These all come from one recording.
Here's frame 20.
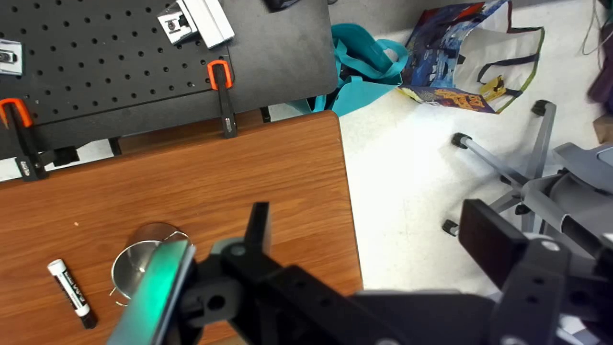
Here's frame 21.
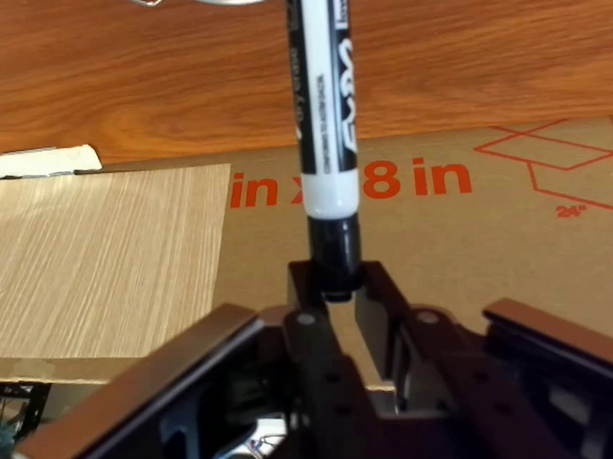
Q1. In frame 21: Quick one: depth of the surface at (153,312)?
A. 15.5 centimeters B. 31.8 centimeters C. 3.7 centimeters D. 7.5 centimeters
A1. B. 31.8 centimeters

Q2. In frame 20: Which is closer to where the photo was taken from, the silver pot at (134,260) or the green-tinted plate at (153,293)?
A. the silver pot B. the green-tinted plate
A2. B. the green-tinted plate

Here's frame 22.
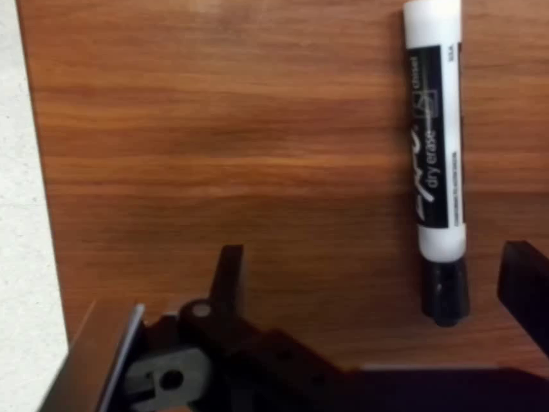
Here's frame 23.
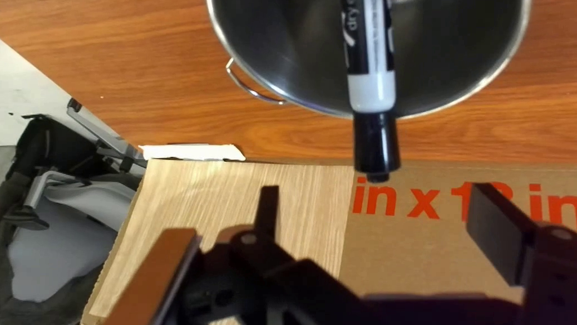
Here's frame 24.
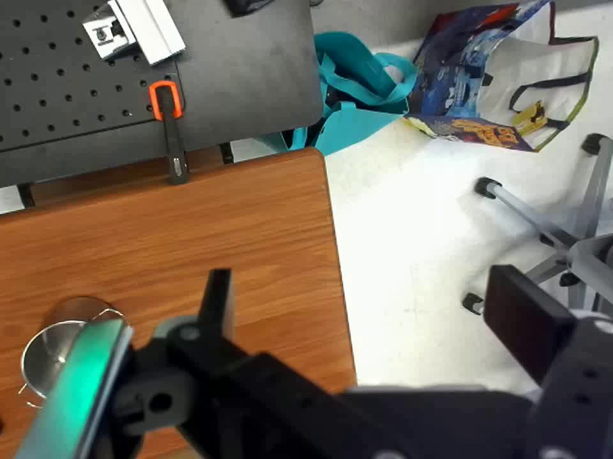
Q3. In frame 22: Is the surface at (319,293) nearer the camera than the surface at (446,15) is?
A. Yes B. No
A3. B. No

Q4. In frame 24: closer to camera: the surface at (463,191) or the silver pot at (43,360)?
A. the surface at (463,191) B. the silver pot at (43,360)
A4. B. the silver pot at (43,360)

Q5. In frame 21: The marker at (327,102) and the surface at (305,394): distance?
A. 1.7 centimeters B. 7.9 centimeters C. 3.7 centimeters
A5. B. 7.9 centimeters

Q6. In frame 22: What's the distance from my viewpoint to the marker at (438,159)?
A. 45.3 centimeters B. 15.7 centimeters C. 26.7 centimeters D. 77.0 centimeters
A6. B. 15.7 centimeters

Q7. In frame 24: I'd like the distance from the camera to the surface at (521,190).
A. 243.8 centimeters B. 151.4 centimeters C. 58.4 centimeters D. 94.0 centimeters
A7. B. 151.4 centimeters

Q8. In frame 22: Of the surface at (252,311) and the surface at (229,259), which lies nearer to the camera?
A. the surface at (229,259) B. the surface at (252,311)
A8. A. the surface at (229,259)

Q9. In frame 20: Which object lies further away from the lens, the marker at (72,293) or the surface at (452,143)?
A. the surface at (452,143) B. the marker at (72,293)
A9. A. the surface at (452,143)

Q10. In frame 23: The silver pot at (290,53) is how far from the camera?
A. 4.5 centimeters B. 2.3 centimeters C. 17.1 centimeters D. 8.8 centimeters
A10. C. 17.1 centimeters

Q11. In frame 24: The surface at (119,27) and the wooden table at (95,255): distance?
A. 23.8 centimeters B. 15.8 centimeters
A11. A. 23.8 centimeters

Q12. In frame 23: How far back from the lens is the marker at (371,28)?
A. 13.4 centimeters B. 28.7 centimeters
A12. A. 13.4 centimeters

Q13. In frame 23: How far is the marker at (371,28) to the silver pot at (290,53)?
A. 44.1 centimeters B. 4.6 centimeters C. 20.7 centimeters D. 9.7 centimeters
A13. B. 4.6 centimeters

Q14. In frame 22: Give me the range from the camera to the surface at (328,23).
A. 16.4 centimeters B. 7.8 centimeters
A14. A. 16.4 centimeters

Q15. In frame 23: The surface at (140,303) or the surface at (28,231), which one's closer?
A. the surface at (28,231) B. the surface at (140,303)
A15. B. the surface at (140,303)

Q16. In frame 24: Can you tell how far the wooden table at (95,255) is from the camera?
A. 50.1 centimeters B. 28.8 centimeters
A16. A. 50.1 centimeters

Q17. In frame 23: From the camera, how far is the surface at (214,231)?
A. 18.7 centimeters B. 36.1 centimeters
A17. B. 36.1 centimeters

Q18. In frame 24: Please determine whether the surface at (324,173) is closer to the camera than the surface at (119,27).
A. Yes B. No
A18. B. No

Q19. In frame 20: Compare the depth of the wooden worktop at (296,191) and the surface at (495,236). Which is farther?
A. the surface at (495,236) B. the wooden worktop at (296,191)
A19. B. the wooden worktop at (296,191)

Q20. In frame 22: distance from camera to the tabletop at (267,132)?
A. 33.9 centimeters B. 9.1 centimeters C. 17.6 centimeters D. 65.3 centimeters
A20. C. 17.6 centimeters

